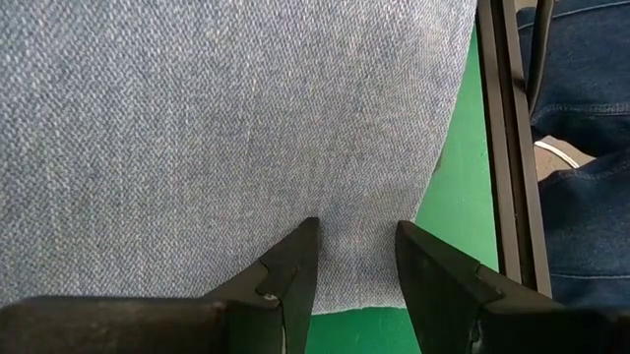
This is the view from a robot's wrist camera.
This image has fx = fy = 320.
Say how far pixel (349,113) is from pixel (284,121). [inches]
0.8 inches
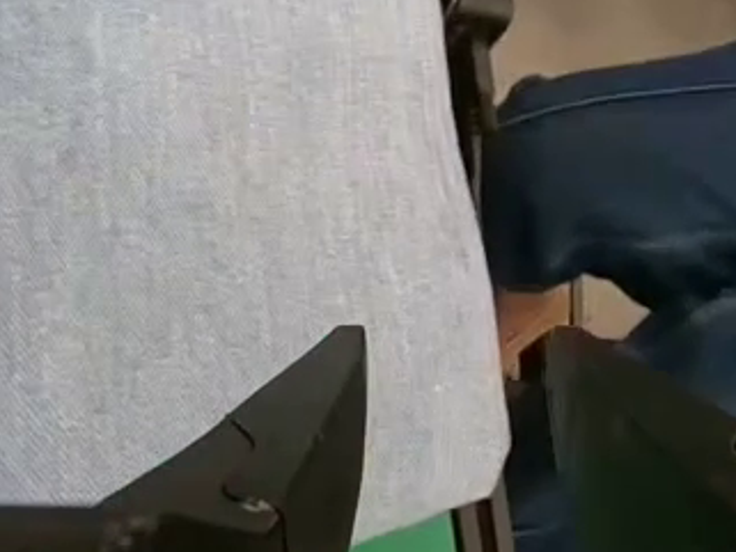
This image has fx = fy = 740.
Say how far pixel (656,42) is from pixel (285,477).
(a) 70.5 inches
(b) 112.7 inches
a
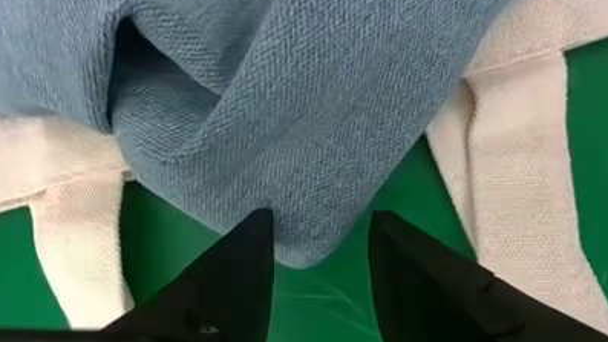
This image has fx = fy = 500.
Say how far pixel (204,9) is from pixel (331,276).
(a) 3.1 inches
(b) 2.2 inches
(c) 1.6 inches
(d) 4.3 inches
a
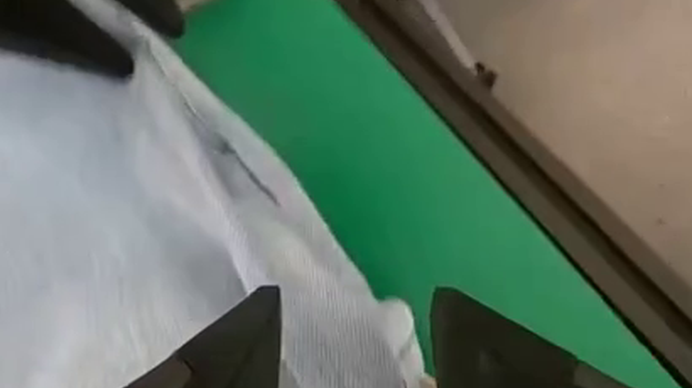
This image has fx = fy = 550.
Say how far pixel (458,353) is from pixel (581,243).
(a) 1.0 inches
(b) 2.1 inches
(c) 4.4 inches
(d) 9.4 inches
c
